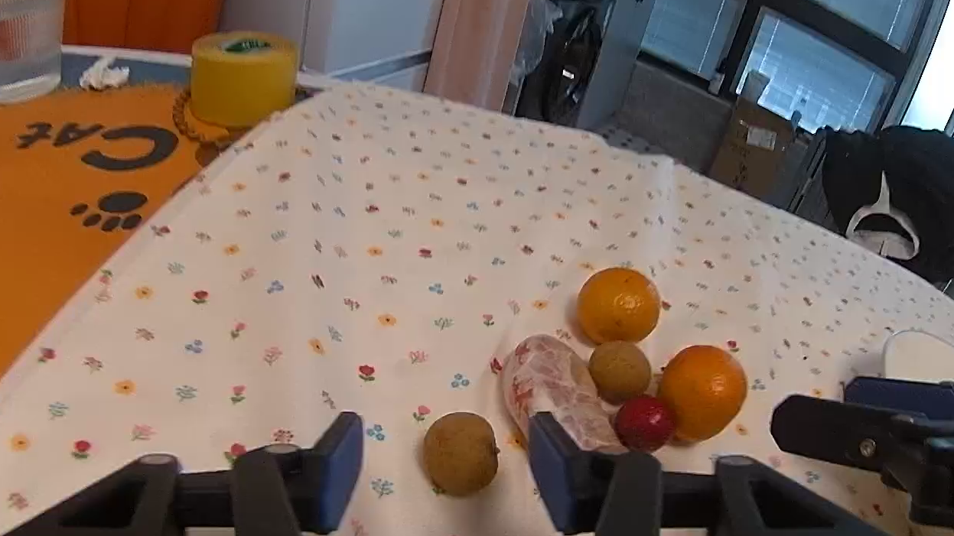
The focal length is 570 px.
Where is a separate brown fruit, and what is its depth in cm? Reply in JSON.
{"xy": [460, 453], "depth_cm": 17.9}
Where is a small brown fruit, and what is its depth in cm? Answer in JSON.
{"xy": [620, 370], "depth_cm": 22.6}
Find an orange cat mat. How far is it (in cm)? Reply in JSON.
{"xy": [19, 208], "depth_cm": 25.3}
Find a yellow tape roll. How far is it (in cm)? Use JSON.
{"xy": [245, 78], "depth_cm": 34.8}
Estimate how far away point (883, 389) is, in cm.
18.3
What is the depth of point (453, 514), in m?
0.180
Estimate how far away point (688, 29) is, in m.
2.407
